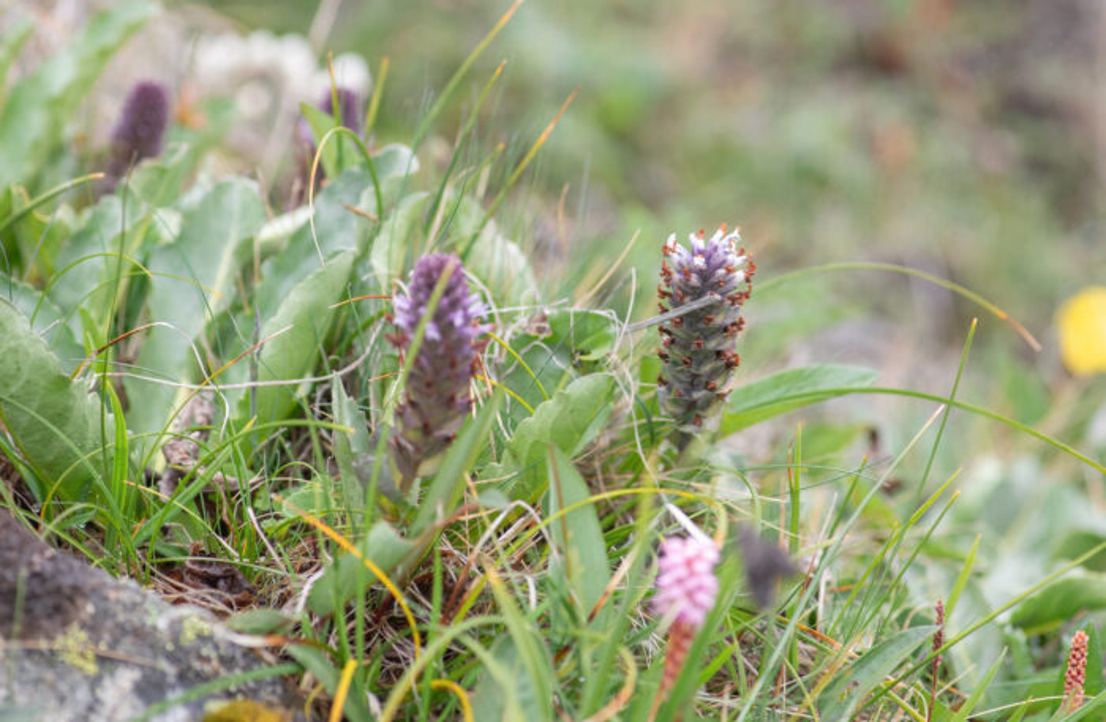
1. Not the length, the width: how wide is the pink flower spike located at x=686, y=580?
about 11 millimeters
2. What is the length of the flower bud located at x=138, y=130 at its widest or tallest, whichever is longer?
about 35 millimeters
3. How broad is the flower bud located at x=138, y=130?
about 15 millimeters
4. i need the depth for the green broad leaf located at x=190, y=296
about 336 millimeters
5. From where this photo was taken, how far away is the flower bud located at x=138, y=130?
about 388 millimeters
